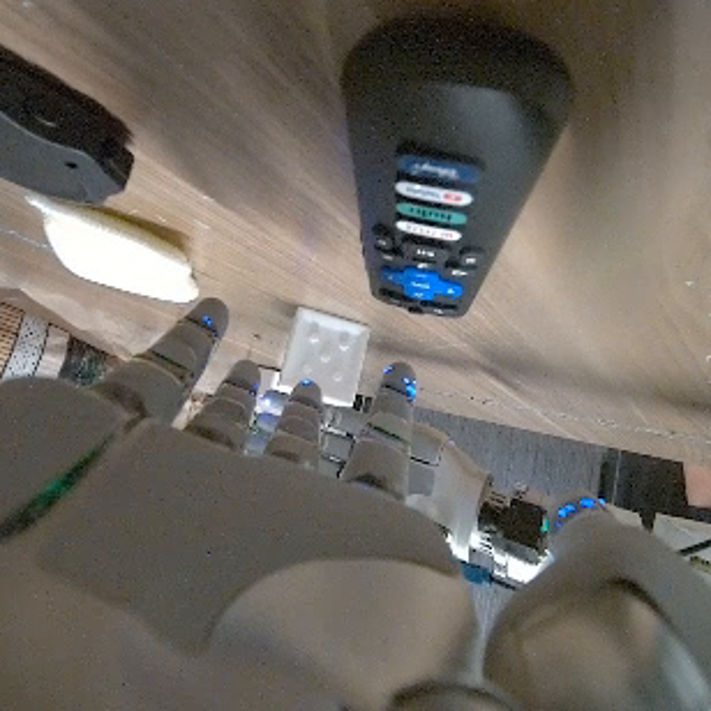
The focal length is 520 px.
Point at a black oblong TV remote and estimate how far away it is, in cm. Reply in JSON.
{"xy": [458, 91], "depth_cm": 8.8}
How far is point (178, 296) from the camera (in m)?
0.333
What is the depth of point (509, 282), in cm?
21.7
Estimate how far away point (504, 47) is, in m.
0.086
